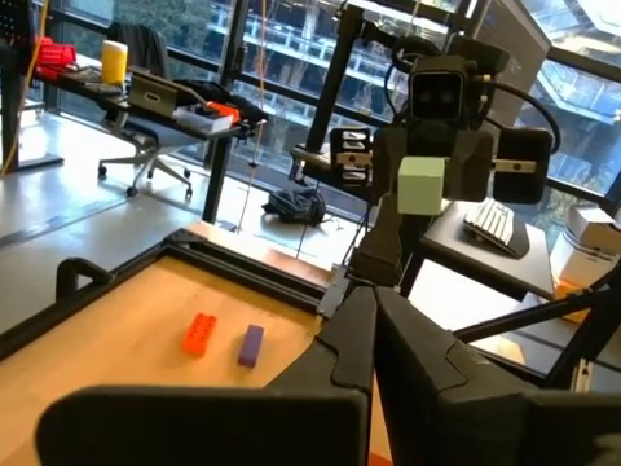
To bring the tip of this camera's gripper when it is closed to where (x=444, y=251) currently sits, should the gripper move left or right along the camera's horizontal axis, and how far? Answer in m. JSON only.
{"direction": "right", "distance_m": 0.334}

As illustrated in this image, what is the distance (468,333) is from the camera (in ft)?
2.297

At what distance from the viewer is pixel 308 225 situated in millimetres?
3311

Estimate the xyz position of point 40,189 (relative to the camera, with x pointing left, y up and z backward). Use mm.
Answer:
(1790, 288, -2863)

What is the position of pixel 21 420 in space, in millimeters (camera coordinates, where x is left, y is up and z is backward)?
(301, -195, -446)

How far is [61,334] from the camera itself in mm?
563

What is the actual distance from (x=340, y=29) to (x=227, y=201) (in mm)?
2295

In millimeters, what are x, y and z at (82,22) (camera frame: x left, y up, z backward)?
(1974, 1822, -3719)

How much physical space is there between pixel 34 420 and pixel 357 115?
322.6 centimetres

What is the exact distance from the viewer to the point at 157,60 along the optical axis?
323.2 cm

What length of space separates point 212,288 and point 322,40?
3138mm

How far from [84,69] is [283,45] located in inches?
64.33

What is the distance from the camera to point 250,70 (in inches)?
141.51

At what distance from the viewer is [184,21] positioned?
11.817 ft

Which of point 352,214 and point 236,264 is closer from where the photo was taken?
point 236,264

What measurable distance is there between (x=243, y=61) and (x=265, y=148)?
0.750 m

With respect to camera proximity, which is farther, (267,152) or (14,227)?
(267,152)

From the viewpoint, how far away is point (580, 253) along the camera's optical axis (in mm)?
3048

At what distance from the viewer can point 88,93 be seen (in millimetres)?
2171

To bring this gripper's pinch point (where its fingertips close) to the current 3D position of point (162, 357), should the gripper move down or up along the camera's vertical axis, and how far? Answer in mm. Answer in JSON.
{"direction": "down", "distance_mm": 149}

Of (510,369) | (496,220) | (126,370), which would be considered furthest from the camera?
(496,220)

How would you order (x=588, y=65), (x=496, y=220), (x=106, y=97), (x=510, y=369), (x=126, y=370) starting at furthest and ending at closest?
(x=588, y=65), (x=106, y=97), (x=496, y=220), (x=510, y=369), (x=126, y=370)

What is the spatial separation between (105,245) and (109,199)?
0.649m

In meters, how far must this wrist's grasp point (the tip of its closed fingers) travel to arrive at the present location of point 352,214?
3.457

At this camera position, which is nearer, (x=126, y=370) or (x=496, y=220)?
(x=126, y=370)

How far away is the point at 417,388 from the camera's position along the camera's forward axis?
6.4 centimetres

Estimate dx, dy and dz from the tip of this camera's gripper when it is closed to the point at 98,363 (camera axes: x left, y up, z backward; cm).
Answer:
(28.3, -14.4, -42.9)
